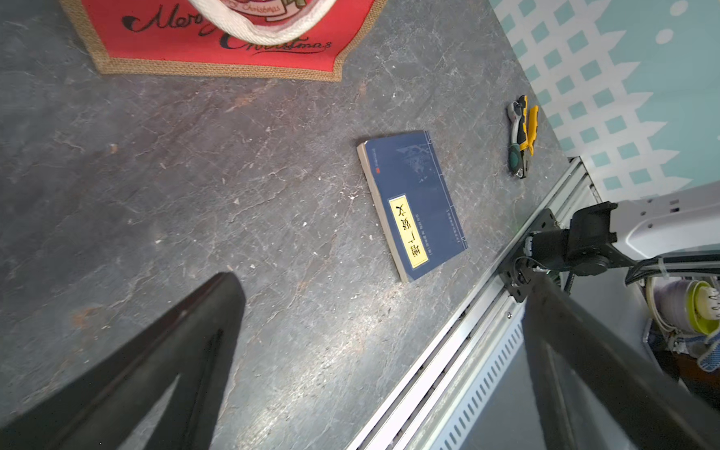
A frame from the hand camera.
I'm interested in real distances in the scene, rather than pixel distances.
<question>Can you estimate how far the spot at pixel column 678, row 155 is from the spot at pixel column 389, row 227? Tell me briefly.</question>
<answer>24.6 in or so.</answer>
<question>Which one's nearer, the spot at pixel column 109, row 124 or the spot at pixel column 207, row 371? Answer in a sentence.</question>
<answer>The spot at pixel column 207, row 371 is in front.</answer>
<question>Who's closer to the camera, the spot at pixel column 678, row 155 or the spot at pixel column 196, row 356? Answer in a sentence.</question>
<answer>The spot at pixel column 196, row 356 sits closer.</answer>
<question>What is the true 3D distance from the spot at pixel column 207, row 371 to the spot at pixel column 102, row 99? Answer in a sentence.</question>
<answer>I get 11.1 in.</answer>
